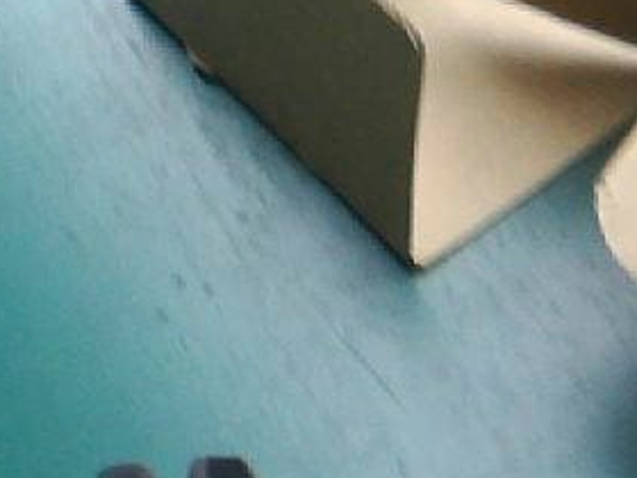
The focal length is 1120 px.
measured depth of the spot at x=158, y=110	39 cm
measured depth of the spot at x=219, y=39	37 cm
measured depth of the spot at x=160, y=424	33 cm
